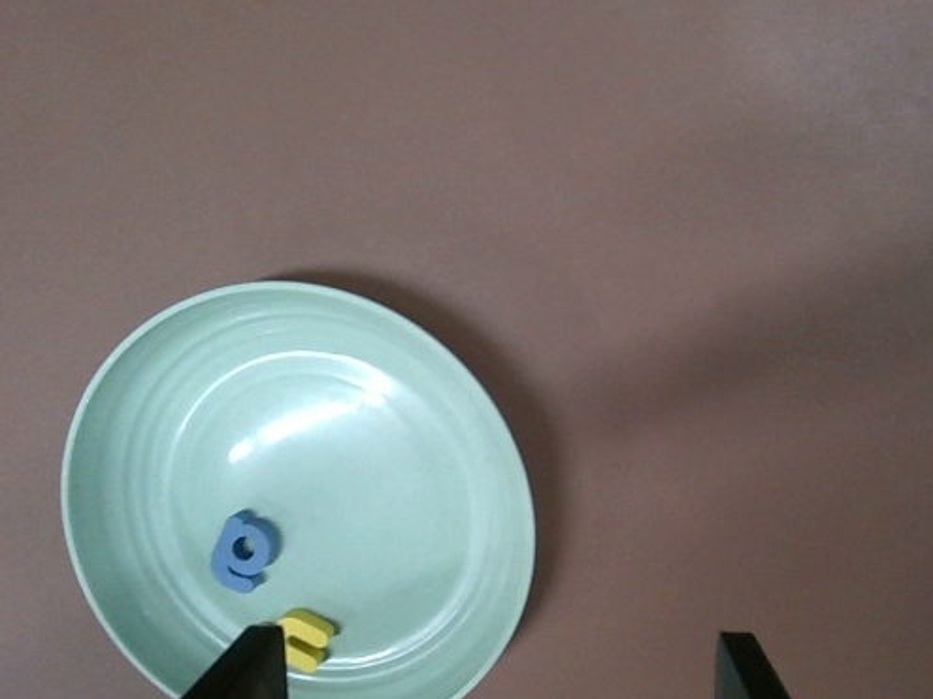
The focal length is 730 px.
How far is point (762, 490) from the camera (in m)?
0.30
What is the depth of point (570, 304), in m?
0.30
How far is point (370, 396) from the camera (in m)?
0.30
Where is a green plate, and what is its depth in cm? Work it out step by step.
Position in the image: (293, 404)
Edges: (76, 416), (523, 602)
Apparent size = sqrt((523 - 76)^2 + (602 - 416)^2) = 484 px
Actual size: about 19.6 cm
Distance from the camera = focal length * actual size / apparent size = 730 * 19.6 / 484 = 29.6 cm
